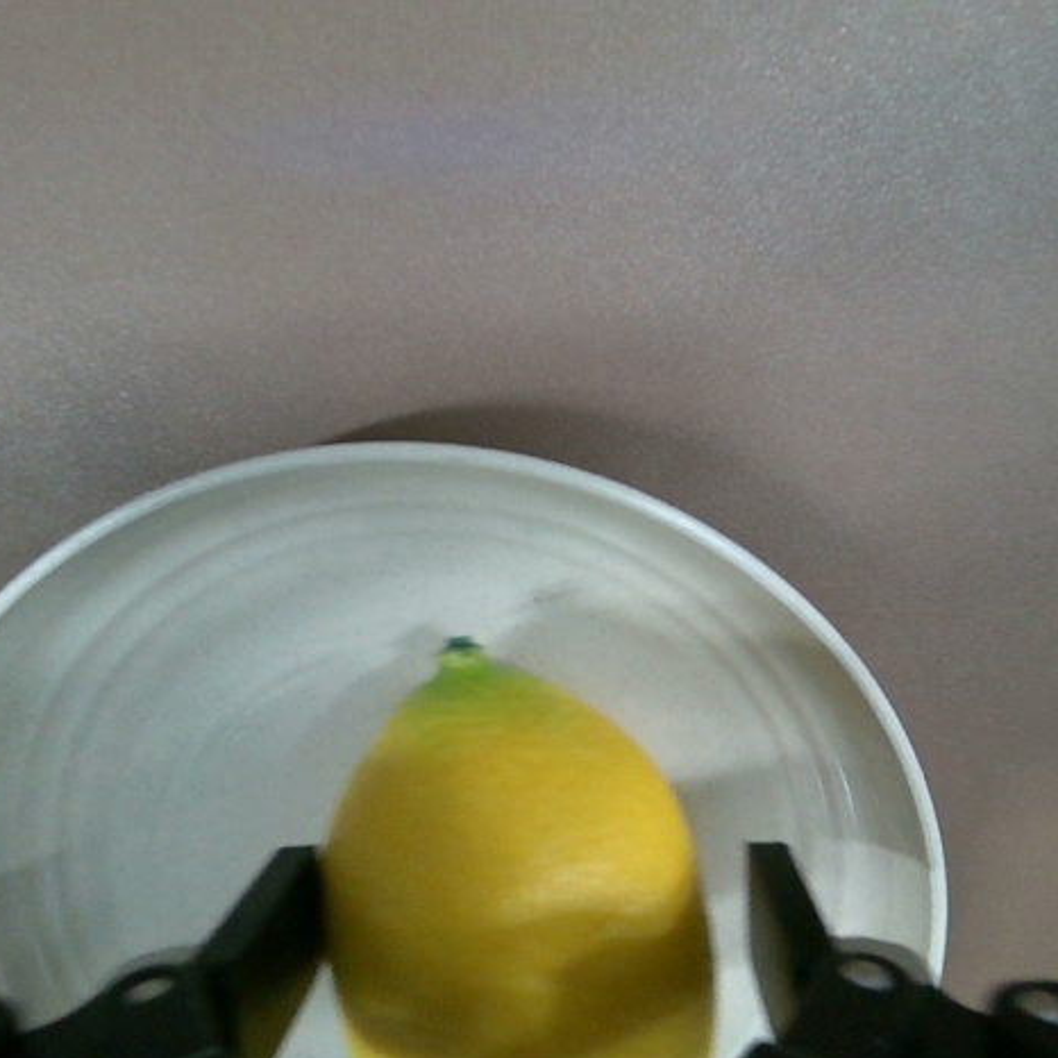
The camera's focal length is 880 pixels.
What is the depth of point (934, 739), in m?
0.186
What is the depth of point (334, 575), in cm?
16.5
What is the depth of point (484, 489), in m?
0.155
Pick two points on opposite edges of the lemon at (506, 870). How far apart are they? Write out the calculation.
True span ≈ 5.9 cm
Opposite edges: (323, 870), (695, 870)
Span in the image = 695 - 323 = 372 px
